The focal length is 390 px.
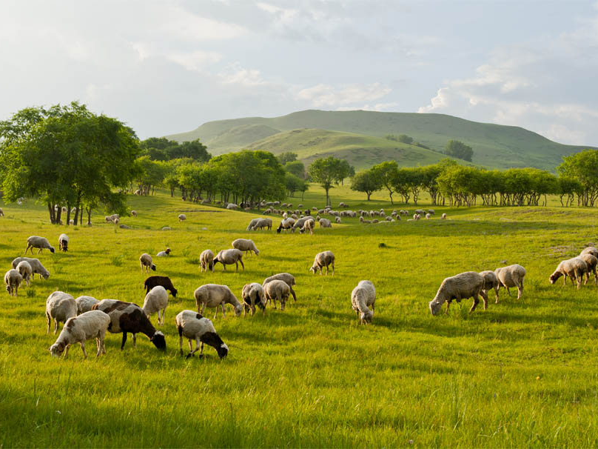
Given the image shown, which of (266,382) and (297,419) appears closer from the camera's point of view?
(297,419)

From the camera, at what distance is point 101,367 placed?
7364 millimetres

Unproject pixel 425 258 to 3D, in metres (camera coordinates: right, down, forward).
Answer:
(8.10, 2.23, 25.26)

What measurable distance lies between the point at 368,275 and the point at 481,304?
19.7 ft

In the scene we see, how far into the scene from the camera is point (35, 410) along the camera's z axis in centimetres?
453

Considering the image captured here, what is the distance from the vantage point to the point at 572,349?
12.1 m

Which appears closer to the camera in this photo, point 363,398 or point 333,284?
point 363,398

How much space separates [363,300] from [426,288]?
5405 mm

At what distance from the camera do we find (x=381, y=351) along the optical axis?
35.1 ft

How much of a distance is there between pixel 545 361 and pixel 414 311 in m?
4.65

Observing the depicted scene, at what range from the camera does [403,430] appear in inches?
194

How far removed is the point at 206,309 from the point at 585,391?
38.4ft

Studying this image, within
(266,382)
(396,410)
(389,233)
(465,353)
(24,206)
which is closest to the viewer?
(396,410)

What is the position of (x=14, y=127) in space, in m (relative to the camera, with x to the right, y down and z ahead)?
(-33.52, -11.44, 43.82)

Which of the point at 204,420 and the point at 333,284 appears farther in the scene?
the point at 333,284

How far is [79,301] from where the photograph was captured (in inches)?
443

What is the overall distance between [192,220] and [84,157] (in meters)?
18.8

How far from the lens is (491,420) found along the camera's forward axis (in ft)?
17.3

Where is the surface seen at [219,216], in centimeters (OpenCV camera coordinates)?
(-1310, -124, 6263)

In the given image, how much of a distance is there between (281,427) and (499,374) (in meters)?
6.88

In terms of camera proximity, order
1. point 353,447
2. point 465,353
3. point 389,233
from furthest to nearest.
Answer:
point 389,233 > point 465,353 > point 353,447

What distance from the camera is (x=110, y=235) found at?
33.7 m

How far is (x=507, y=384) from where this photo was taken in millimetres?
8295
